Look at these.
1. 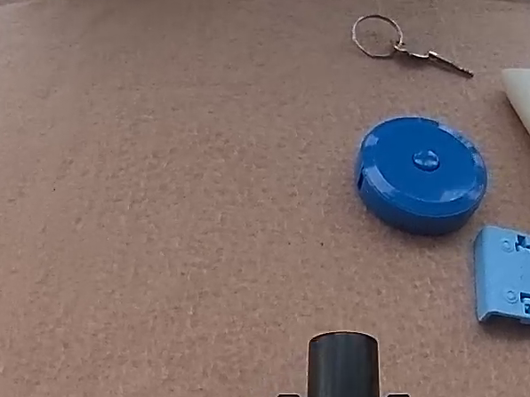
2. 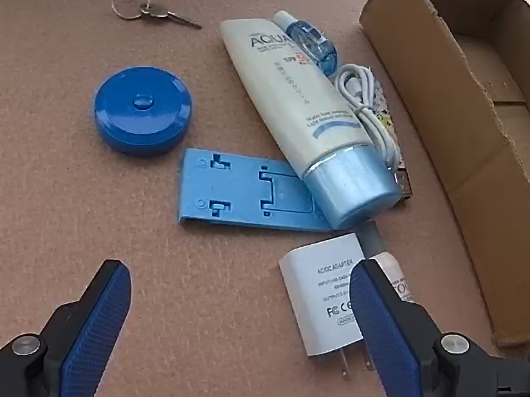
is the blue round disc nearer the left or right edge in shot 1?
right
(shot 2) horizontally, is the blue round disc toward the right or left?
left
